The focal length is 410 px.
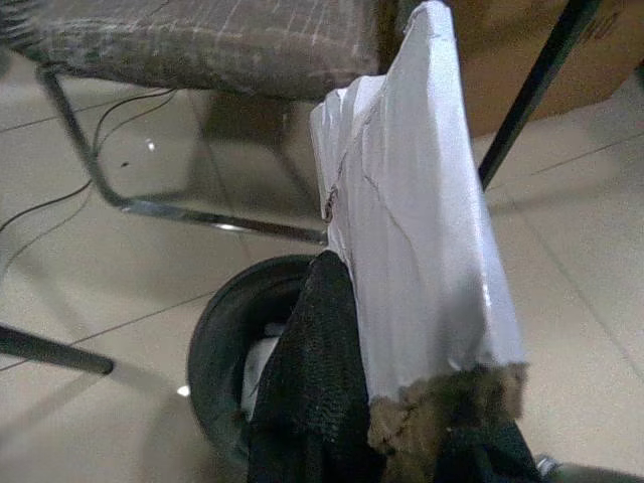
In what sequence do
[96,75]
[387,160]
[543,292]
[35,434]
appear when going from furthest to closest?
[543,292]
[35,434]
[96,75]
[387,160]

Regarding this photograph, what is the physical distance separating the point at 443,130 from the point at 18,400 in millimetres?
807

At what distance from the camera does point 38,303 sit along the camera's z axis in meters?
0.703

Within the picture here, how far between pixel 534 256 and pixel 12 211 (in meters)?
1.010

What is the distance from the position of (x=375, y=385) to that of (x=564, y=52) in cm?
53.9

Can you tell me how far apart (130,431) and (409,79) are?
713 millimetres

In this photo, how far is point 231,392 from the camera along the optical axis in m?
0.545

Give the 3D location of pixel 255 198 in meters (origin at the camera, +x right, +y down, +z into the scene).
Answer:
(-0.141, -0.085, 0.809)

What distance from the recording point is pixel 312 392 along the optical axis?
0.061 m

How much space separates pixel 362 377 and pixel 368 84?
8.3 centimetres

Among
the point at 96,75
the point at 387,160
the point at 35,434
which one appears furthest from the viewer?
the point at 35,434

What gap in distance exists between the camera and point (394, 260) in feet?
0.200

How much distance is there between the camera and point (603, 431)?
0.652 m

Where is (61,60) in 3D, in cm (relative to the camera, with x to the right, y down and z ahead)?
(-28.4, -19.5, 43.4)

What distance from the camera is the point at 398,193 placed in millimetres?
66

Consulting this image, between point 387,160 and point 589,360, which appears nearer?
point 387,160

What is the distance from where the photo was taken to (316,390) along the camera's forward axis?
2.39 inches

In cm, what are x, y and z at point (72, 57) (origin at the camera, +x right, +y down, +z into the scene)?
(-27.0, -19.6, 43.0)

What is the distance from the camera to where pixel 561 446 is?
63.9cm

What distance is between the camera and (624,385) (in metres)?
0.688

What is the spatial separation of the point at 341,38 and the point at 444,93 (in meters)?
0.390

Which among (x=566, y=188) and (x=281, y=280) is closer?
(x=281, y=280)

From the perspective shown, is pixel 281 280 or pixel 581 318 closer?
pixel 281 280
